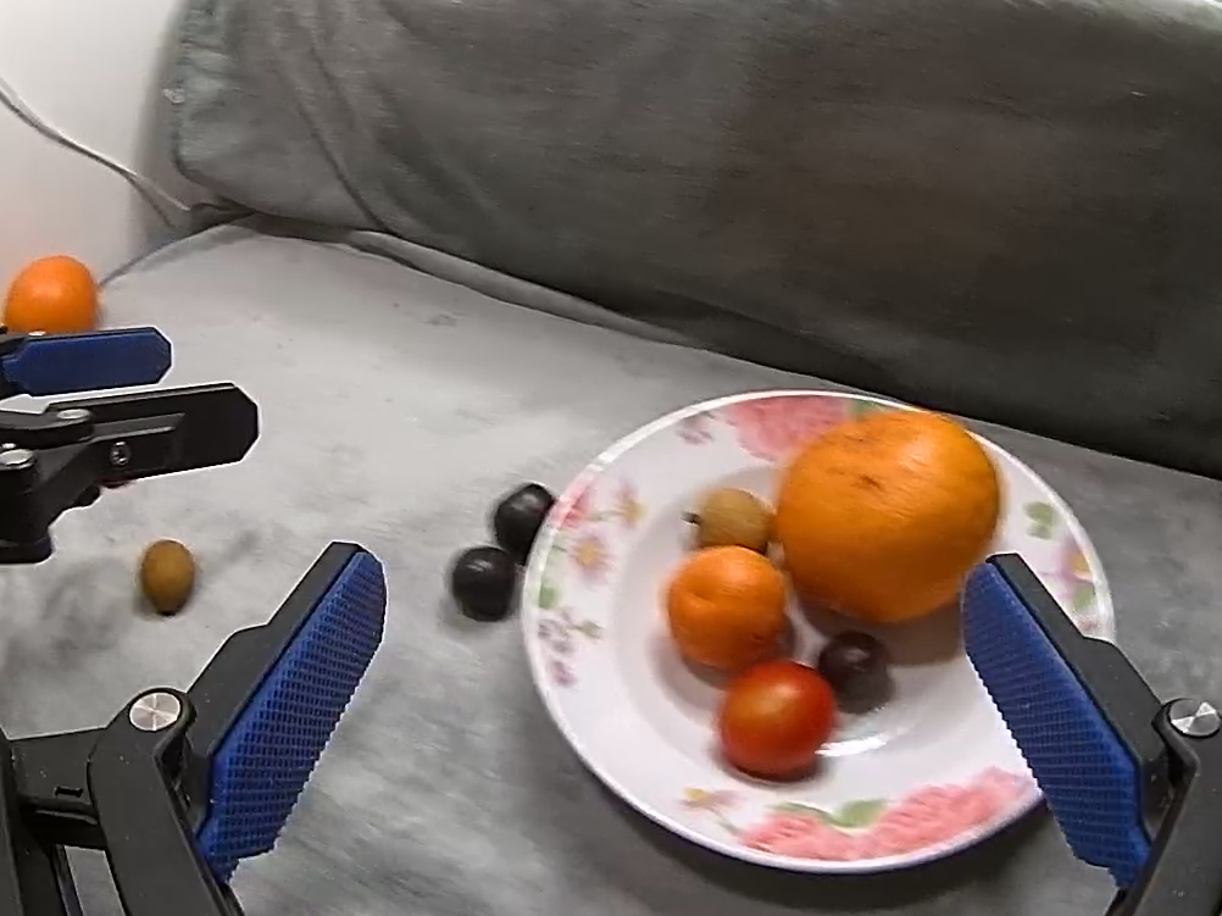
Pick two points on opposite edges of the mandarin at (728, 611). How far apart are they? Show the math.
Real span ≈ 3.5 cm
Opposite edges: (665, 616), (786, 608)
Apparent span = √((786 - 665)² + (616 - 608)²) = 121 px
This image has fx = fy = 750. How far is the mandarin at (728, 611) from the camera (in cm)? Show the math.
Distance from the camera = focal length · real span / apparent span = 750 · 3.5 / 121 = 21.7 cm
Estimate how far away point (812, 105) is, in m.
0.28
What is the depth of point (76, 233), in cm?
40.9
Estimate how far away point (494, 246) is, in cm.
40.8
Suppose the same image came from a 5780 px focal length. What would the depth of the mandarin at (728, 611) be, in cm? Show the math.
Distance from the camera = focal length · real span / apparent span = 5780 · 3.5 / 121 = 167.2 cm
